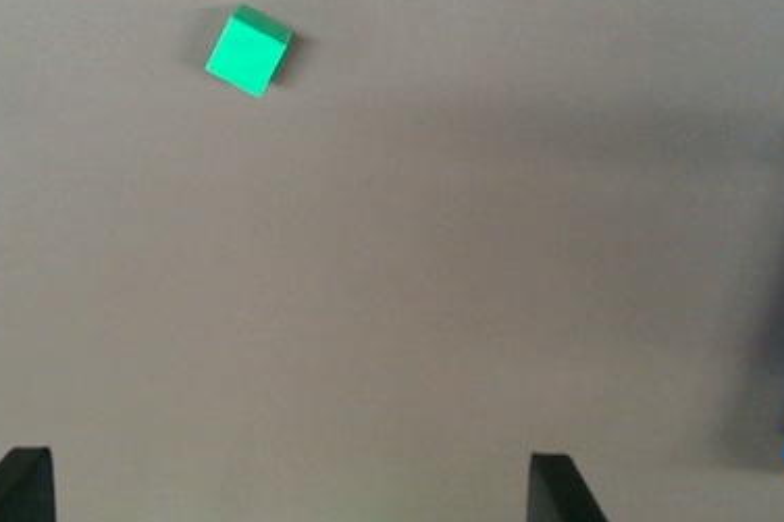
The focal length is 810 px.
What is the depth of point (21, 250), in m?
0.546
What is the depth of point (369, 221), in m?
0.522
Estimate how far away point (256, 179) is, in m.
0.514
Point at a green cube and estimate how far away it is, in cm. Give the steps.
Location: (246, 57)
Opposite edges: (232, 84), (266, 17)
Span in the image = √((266 − 232)² + (84 − 17)²) = 75 px
True span ≈ 4.3 cm
Depth = focal length × true span ÷ span in the image = 810 × 4.3 ÷ 75 = 46.4 cm
